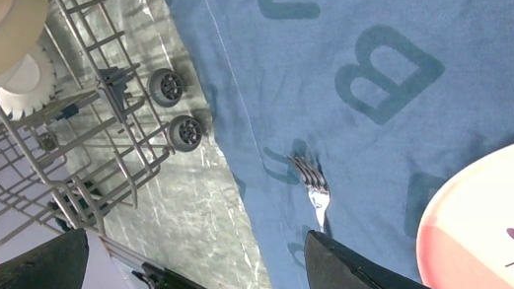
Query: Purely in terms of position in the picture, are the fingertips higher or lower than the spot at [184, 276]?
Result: higher
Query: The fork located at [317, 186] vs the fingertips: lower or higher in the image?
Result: higher
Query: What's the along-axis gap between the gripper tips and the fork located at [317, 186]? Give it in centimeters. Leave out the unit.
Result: 12.3
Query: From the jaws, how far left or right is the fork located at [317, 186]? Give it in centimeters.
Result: 9.2 to the right
